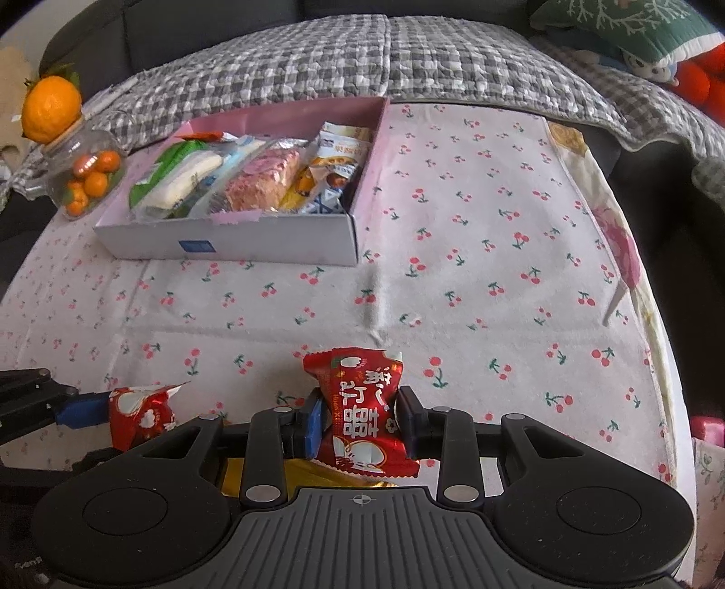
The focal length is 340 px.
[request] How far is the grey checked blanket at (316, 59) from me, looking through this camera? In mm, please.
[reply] 340
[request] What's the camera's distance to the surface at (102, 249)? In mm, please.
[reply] 290
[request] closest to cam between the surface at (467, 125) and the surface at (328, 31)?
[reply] surface at (467, 125)
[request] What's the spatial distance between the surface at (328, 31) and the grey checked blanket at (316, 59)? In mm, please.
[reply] 236
